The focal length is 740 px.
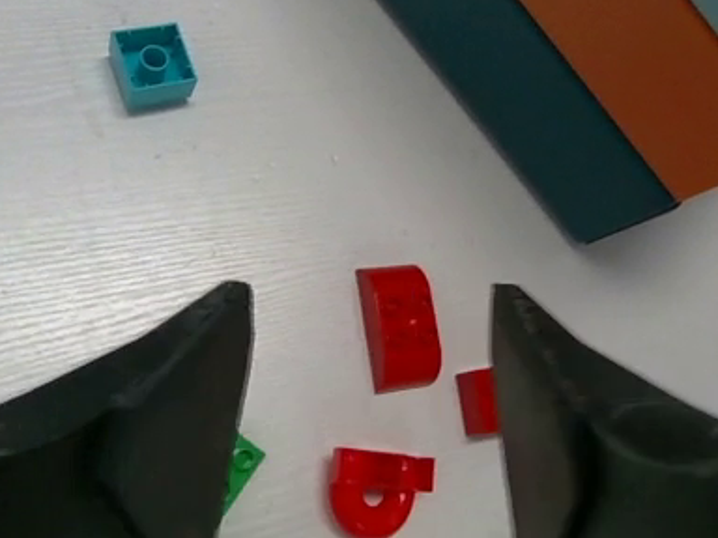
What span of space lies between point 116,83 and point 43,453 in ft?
1.053

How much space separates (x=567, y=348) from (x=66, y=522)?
0.067 m

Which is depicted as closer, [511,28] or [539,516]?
[539,516]

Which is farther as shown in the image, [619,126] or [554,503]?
[619,126]

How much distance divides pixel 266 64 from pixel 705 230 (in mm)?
311

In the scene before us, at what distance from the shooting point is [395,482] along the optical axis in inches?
13.60

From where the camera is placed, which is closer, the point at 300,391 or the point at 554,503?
the point at 554,503

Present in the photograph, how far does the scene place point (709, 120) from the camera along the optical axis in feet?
1.001

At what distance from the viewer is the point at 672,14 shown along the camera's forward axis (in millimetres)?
289

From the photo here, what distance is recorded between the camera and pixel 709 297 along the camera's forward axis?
1.544ft

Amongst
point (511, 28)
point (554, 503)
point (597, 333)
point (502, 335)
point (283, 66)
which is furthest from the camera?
point (597, 333)

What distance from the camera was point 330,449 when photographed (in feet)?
1.162

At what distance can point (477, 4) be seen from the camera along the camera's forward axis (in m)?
0.365

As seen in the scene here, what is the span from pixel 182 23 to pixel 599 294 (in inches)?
11.13

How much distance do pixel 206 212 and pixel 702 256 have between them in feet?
1.068

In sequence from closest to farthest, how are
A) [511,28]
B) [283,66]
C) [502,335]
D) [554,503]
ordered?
[554,503], [502,335], [511,28], [283,66]

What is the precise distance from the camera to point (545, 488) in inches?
3.85

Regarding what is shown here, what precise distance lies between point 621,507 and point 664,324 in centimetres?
42.1

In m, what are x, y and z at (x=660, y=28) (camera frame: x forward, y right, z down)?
(0.297, 0.128, -0.101)

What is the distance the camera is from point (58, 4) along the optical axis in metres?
0.355

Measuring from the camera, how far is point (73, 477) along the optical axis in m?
0.073

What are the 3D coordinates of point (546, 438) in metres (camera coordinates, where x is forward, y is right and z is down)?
(0.095, 0.024, 0.022)

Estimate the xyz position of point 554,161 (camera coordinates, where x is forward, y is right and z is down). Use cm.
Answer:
(38.9, 10.6, -5.8)
